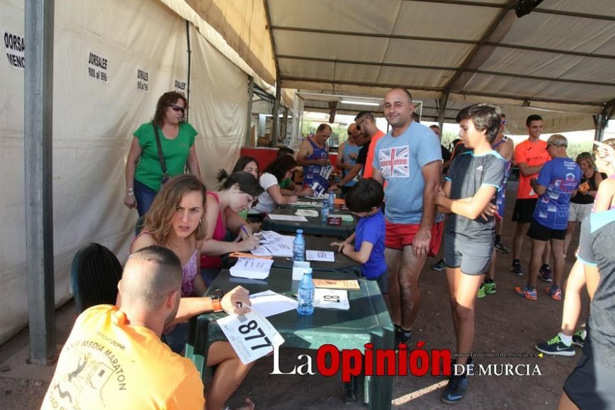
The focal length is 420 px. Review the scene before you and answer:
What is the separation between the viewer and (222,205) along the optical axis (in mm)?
2771

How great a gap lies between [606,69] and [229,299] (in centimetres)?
954

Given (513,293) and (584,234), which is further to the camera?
(513,293)

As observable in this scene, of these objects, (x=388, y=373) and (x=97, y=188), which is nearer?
(x=388, y=373)

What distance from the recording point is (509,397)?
8.21ft

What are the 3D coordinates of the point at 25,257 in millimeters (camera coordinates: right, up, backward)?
(-1841, -345, -2730)

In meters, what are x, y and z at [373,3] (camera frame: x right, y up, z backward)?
(1.11, 3.41, -7.07)

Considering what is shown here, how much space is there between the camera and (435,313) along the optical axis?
370cm

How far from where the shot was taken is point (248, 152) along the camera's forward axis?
26.7 ft

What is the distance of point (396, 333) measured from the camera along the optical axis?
3011mm

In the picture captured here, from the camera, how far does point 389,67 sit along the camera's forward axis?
29.4ft

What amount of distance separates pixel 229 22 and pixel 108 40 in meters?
2.67

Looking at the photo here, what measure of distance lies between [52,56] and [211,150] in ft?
13.4

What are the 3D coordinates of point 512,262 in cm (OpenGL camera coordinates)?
(253, -71, -517)

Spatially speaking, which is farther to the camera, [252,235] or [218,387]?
[252,235]

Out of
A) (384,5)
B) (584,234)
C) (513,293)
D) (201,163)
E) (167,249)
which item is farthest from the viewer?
(384,5)

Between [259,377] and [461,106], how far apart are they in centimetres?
1310

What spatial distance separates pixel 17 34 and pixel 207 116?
3505mm

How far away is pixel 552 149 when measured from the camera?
405 cm

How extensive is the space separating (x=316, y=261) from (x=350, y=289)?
51 cm

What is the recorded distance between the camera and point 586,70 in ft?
27.3

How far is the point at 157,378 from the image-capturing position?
1.00 meters

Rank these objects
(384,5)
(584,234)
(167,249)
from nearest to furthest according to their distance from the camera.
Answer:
(167,249)
(584,234)
(384,5)
